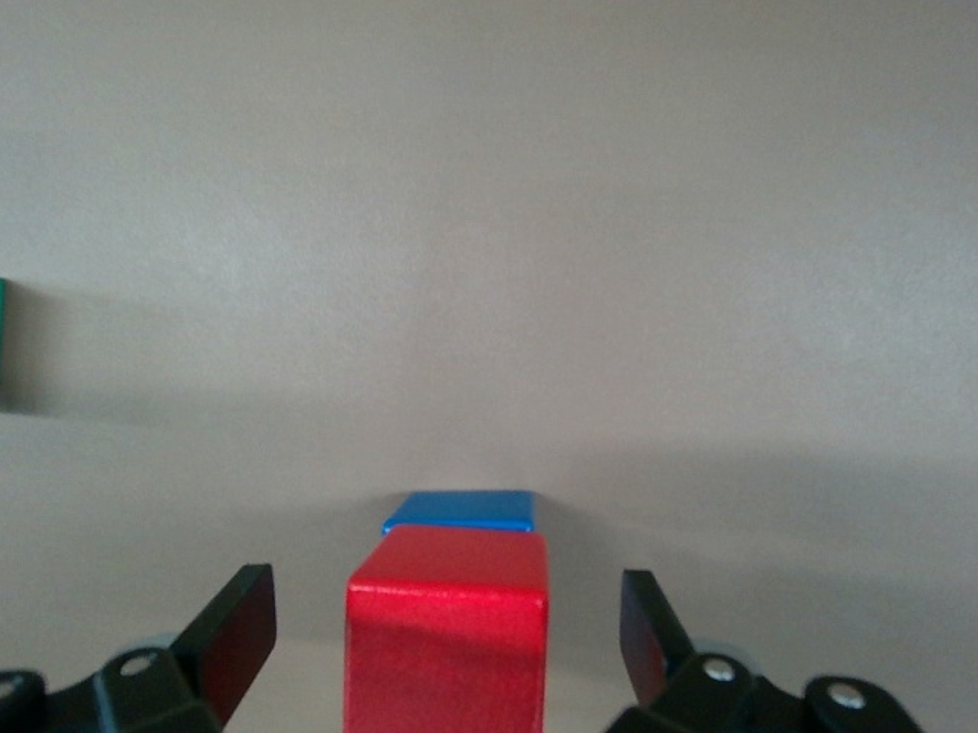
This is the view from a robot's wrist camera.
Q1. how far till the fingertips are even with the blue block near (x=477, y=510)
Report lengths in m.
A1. 0.049 meters

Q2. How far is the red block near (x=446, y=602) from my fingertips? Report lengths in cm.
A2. 2.4 centimeters

